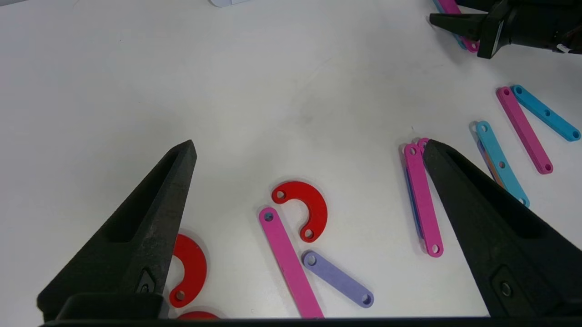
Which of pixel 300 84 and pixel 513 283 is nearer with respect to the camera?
pixel 513 283

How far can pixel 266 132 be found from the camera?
327mm

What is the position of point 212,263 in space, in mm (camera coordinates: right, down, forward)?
(-75, 101, 289)

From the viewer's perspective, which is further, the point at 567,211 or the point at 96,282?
the point at 567,211

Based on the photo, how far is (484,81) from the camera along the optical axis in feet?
1.300

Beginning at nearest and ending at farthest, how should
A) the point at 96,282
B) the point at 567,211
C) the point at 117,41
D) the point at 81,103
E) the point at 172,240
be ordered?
the point at 96,282, the point at 172,240, the point at 81,103, the point at 117,41, the point at 567,211

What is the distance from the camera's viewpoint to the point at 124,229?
0.079 metres

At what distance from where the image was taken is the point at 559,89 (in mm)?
416

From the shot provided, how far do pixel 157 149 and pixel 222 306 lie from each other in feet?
0.560

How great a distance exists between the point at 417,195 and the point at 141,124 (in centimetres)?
31.1

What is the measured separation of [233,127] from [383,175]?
0.180 metres

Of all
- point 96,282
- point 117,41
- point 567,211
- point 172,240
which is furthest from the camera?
point 567,211

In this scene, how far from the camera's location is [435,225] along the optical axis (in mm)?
329

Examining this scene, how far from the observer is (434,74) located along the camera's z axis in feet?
1.261

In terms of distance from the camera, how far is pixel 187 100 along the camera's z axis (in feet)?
1.047

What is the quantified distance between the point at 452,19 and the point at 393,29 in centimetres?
6.9

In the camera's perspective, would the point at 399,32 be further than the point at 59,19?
Yes

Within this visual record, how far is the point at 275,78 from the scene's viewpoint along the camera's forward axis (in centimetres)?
34.3

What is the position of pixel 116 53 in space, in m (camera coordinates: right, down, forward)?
(-0.188, -0.118, 0.318)

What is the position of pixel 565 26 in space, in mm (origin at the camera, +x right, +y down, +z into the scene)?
(284, -138, 299)

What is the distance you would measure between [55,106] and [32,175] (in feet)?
0.234

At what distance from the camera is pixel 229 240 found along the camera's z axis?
29.6 centimetres

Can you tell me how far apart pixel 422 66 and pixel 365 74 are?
0.273ft
